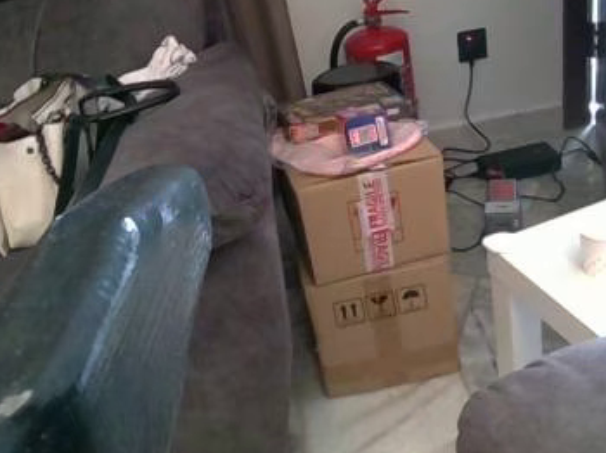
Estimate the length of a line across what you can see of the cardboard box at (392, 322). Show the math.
Actual span ~ 23.4 cm
Edge pixels: (316, 331), (454, 316)
Apparent span = sqrt((454 - 316)**2 + (331 - 316)**2) = 139 px
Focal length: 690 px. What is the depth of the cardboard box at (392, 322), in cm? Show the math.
Distance from the camera = focal length * actual span / apparent span = 690 * 23.4 / 139 = 116.2 cm
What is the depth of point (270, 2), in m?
1.521
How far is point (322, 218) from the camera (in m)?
1.059
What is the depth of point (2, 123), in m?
0.902
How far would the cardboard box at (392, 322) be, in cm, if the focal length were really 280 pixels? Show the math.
Distance from the camera = focal length * actual span / apparent span = 280 * 23.4 / 139 = 47.1 cm
